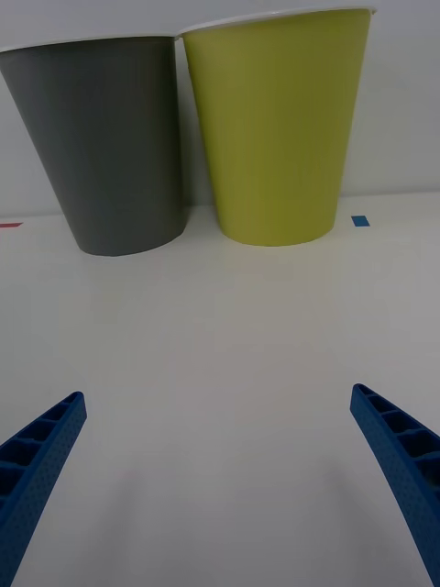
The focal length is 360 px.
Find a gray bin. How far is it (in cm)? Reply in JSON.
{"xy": [107, 133], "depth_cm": 37.6}
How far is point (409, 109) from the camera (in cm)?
49.7
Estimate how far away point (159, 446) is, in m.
0.224
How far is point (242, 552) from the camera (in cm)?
17.1
